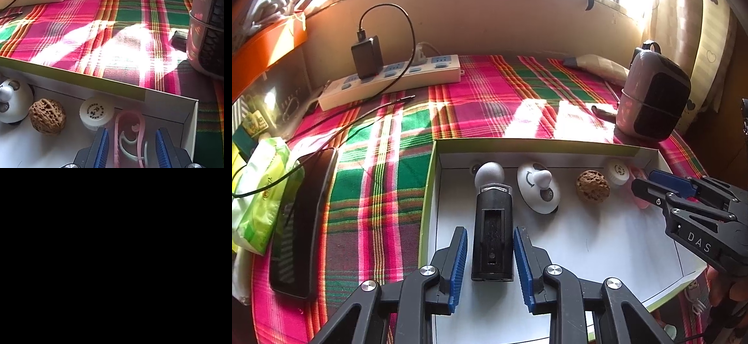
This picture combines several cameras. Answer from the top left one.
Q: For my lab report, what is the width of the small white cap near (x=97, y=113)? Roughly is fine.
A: About 1 in
